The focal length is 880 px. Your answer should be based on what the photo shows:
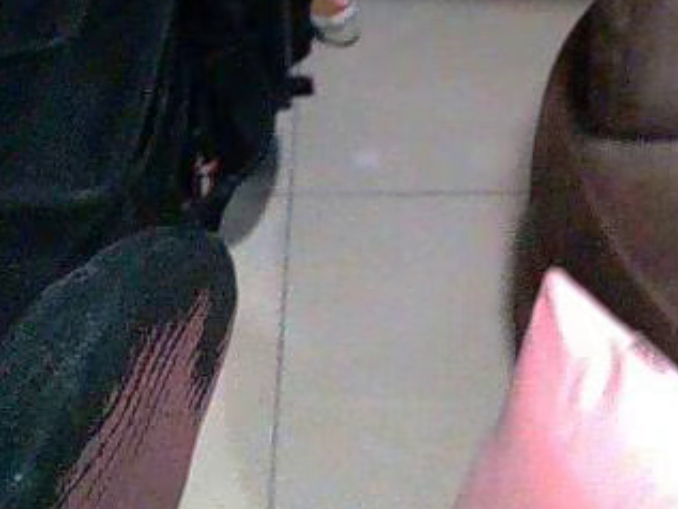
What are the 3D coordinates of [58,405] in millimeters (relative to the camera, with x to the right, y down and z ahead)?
(-20, 11, 68)

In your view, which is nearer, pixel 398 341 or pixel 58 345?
pixel 58 345

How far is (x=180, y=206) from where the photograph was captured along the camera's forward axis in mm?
939

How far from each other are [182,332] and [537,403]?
0.508 m

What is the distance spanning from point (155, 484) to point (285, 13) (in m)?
1.091

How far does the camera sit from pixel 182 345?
89 millimetres

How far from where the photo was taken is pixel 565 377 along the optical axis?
55.7 cm

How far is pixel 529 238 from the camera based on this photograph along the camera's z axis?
1051mm

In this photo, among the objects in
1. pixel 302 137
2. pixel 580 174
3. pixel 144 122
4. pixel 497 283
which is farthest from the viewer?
pixel 302 137

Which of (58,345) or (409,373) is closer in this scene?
(58,345)

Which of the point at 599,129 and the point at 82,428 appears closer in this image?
the point at 82,428

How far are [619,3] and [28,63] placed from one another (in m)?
0.617

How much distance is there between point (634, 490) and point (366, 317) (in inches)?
19.65

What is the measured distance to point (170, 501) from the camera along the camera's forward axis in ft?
0.295

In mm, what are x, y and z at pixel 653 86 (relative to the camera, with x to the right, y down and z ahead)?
(219, -117, 582)

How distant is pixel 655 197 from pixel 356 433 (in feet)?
1.367

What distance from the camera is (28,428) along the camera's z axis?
2.59 inches

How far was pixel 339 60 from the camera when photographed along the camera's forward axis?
130.1 cm

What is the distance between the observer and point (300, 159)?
1157mm

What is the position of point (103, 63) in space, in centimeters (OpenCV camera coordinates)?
(-23.9, -19.7, 91.2)

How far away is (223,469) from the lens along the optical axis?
2.864ft

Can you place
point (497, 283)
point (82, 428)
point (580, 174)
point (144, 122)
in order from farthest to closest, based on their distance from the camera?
point (497, 283), point (144, 122), point (580, 174), point (82, 428)

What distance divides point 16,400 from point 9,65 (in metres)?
0.925
